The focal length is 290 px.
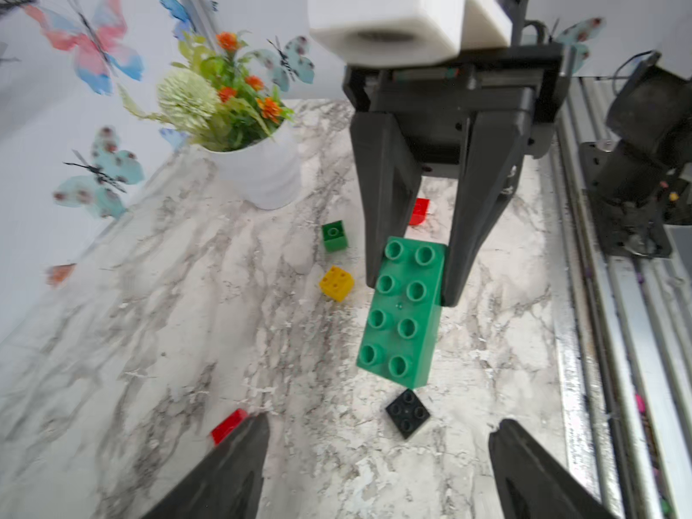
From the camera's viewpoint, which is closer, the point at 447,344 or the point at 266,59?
the point at 447,344

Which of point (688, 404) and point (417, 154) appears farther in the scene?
point (688, 404)

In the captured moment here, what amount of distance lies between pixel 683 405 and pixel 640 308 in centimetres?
9.1

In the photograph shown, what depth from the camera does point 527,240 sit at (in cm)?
36.1

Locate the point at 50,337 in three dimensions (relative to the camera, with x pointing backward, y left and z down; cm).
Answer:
(-42.9, 39.0, 9.8)

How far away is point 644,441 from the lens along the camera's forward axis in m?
0.226

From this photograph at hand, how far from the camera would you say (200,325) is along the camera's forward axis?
1.284ft

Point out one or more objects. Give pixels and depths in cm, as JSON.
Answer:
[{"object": "small green brick", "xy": [334, 236], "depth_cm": 40.1}, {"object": "black square brick", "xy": [406, 413], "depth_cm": 27.6}, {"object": "yellow brick", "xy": [336, 282], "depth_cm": 35.9}]

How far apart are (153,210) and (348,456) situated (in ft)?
1.640

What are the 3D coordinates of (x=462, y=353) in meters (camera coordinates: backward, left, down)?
(-0.301, -0.127, 0.095)

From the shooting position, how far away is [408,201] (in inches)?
6.47

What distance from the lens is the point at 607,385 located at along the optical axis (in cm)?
26.4

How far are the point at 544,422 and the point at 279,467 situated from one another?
25.3cm

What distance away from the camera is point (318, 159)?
1.774 feet

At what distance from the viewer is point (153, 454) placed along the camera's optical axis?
315 millimetres

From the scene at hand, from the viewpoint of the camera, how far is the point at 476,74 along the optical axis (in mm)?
119

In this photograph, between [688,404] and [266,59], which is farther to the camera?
[266,59]

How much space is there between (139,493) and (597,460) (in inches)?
17.03
